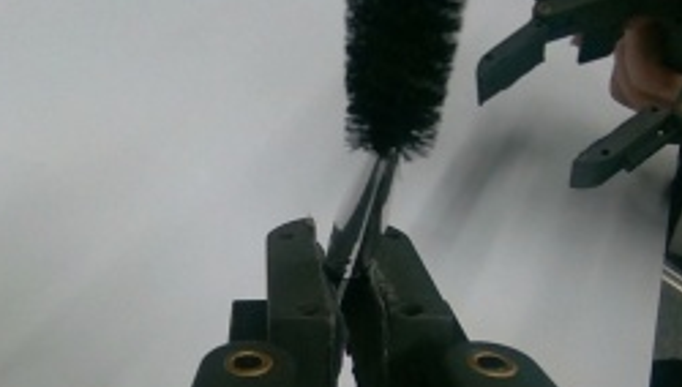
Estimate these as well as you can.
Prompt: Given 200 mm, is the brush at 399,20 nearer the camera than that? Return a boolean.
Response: true

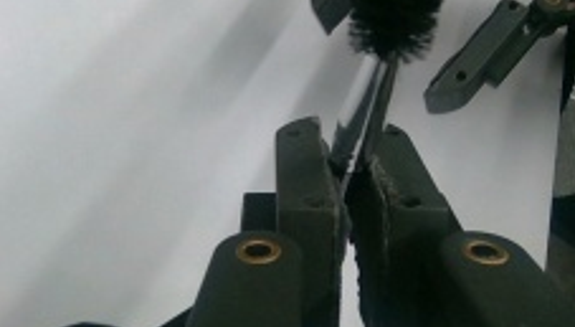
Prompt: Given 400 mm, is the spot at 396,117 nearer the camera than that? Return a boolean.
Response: true

